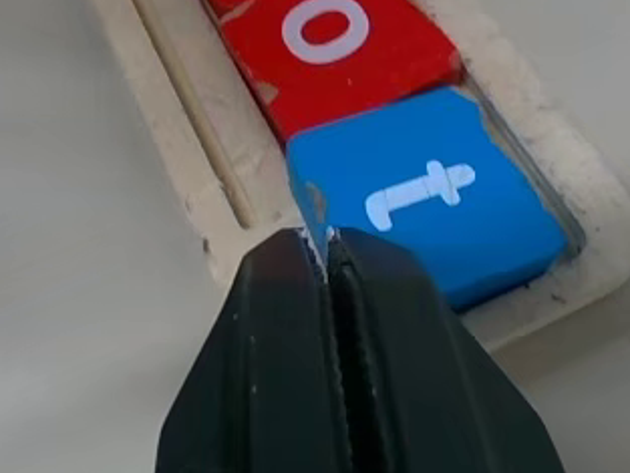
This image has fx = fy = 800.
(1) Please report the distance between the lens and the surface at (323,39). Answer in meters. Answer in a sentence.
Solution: Along the camera's viewing axis, the surface at (323,39) is 0.136 meters out.
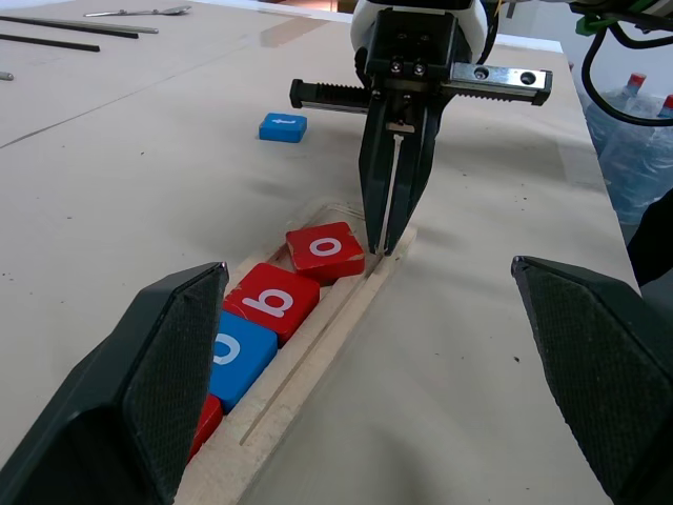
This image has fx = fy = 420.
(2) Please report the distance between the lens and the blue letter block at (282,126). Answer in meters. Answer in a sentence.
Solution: Along the camera's viewing axis, the blue letter block at (282,126) is 0.296 meters out.
